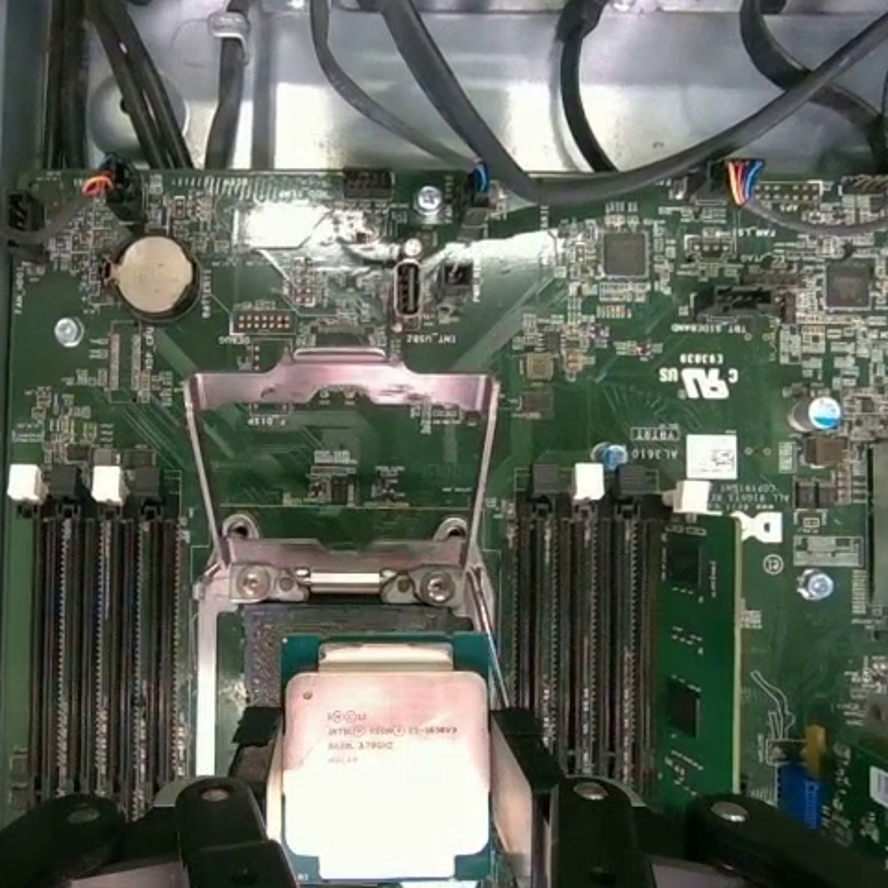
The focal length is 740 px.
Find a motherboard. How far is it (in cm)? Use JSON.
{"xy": [641, 411], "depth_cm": 19.0}
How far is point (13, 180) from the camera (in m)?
0.194
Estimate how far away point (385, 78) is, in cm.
20.8
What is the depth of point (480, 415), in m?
0.190
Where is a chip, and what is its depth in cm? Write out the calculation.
Location: (851, 276)
Edges: (849, 259), (849, 308)
Span in pixels = 308 − 259 = 49 px
Physical span ≈ 1.3 cm
Depth = focal length × physical span / span in pixels = 740 × 1.3 / 49 = 19.6 cm
